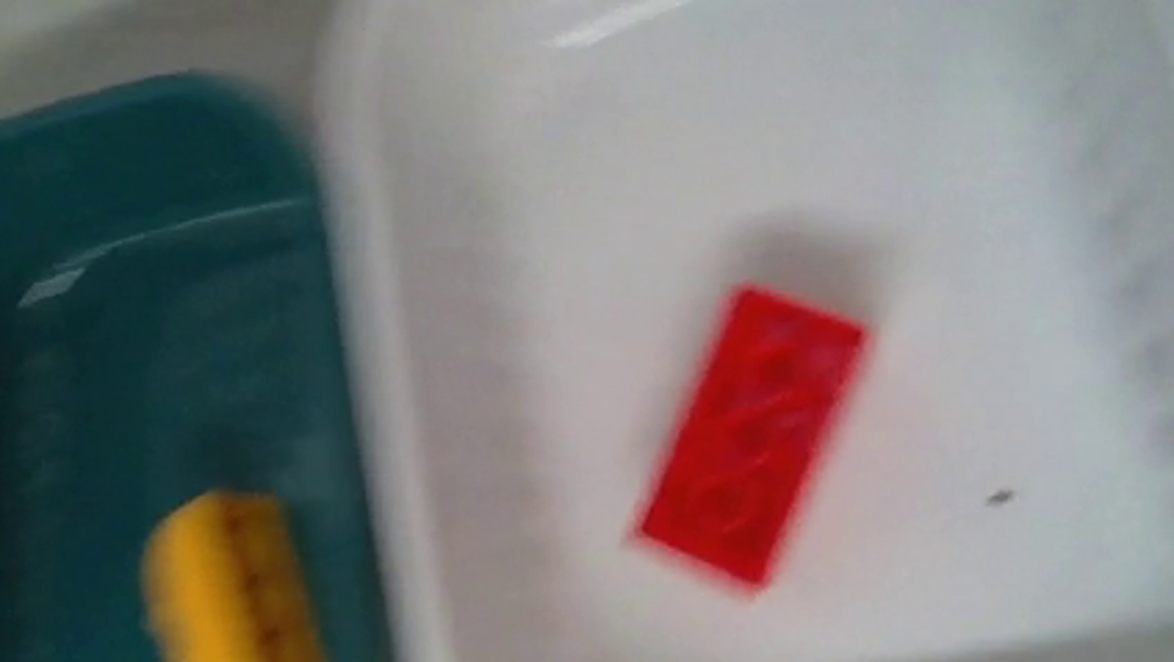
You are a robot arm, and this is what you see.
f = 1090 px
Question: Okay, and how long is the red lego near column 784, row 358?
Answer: About 6.2 cm

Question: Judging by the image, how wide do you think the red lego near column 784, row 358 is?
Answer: About 3.0 cm

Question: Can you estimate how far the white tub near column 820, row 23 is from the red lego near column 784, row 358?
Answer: About 8.9 cm

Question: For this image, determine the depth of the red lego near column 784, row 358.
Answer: About 24.3 cm

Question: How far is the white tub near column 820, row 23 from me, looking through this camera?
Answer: About 26.9 cm

